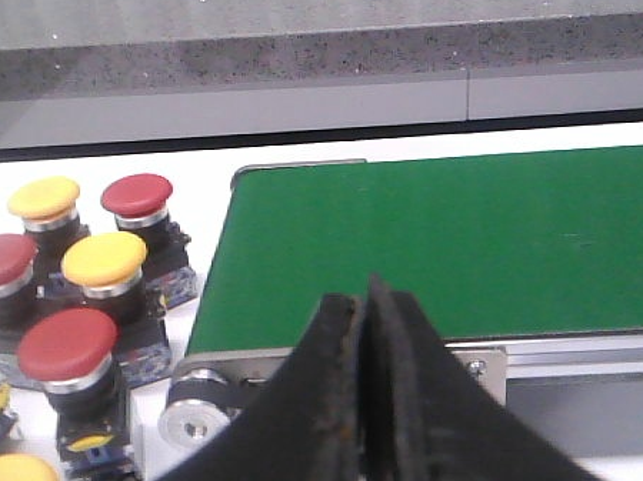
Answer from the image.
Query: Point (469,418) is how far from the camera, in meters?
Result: 0.08 m
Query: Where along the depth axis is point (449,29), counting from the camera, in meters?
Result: 0.52 m
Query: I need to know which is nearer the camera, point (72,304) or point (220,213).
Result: point (72,304)
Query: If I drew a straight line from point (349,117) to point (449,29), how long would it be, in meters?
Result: 0.11 m
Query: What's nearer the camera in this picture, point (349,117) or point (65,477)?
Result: point (65,477)
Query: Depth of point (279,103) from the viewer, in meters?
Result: 0.58 m
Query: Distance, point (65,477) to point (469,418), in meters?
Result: 0.30 m
